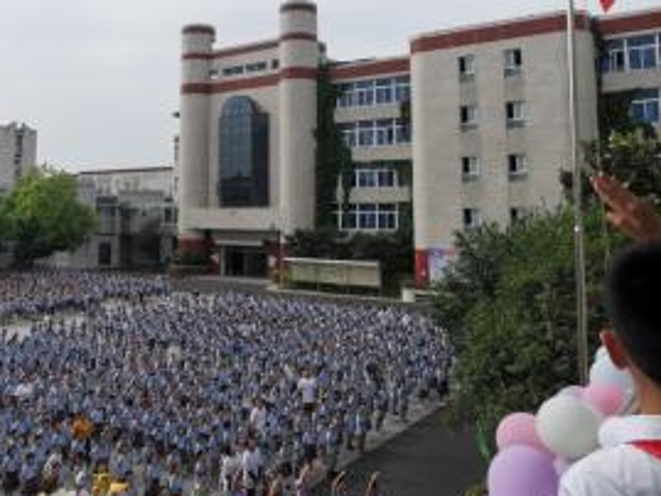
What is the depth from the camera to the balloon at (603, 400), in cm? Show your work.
Edges: (584, 397), (623, 397)
Actual span across the line of sight ≈ 30.1 cm
Apparent span = 623 − 584 = 39 px
Focal length ≈ 710 px
Distance = focal length × actual span / apparent span = 710 × 30.1 / 39 = 548.0 cm
